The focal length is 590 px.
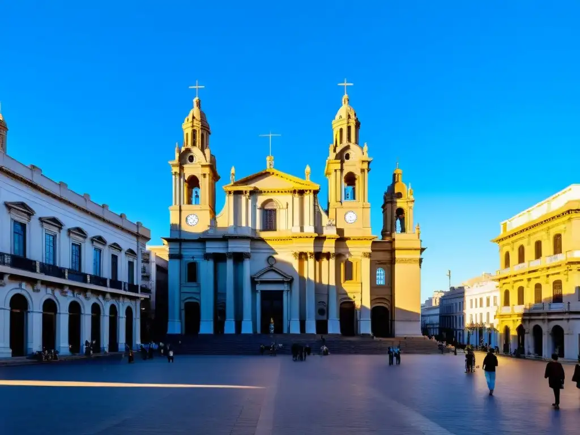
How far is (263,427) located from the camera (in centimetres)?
1166

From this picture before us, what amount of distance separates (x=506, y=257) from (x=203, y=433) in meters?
48.1

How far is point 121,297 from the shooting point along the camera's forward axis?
45750mm

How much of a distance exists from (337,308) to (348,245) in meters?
6.24

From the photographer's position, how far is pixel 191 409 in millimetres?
13977

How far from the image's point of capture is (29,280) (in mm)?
31703

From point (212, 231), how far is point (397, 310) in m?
19.8

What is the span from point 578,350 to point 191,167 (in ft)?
123

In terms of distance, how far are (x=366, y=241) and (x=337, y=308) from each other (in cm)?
713

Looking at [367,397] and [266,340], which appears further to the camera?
[266,340]

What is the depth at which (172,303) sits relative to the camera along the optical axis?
5659 centimetres

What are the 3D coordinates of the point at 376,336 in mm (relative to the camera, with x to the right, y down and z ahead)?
(8587, 11775, 57906)

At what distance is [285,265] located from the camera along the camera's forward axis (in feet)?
186

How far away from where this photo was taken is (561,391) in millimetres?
19453

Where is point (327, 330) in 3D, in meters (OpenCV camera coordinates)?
(3.54, 10.78, 55.94)

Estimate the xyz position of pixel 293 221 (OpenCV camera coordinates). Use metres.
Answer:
(0.36, 0.36, 56.69)

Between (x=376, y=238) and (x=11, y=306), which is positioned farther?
(x=376, y=238)

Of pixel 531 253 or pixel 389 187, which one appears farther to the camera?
pixel 389 187

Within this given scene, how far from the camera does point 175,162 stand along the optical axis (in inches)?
2281

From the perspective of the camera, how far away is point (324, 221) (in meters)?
57.0

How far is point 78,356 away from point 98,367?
8.82 m

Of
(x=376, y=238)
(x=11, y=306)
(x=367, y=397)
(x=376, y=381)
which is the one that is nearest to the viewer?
(x=367, y=397)

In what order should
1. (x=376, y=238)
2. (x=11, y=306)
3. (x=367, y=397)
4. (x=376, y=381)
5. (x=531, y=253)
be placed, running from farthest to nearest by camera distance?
(x=376, y=238)
(x=531, y=253)
(x=11, y=306)
(x=376, y=381)
(x=367, y=397)
